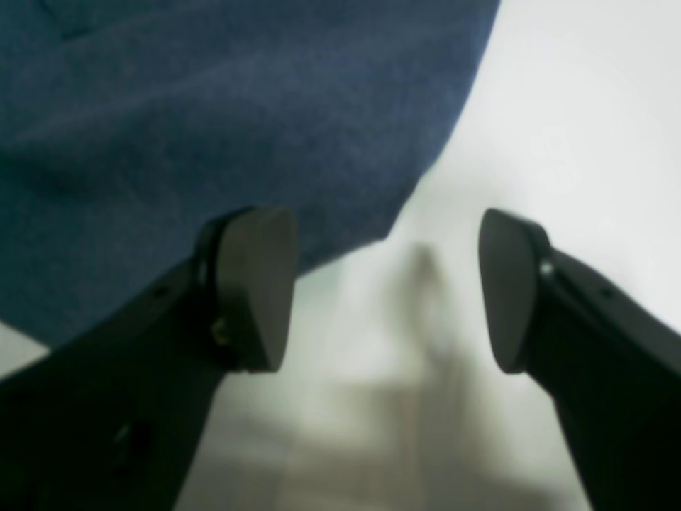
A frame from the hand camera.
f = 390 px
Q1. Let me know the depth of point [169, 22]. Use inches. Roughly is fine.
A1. 8 inches

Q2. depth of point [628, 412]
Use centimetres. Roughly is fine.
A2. 6 centimetres

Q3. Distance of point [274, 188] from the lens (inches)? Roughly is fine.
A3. 6 inches

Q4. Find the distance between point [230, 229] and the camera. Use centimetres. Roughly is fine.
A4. 8 centimetres

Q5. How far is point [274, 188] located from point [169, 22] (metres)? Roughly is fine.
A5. 0.11 metres

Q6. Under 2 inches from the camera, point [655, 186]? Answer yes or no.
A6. No

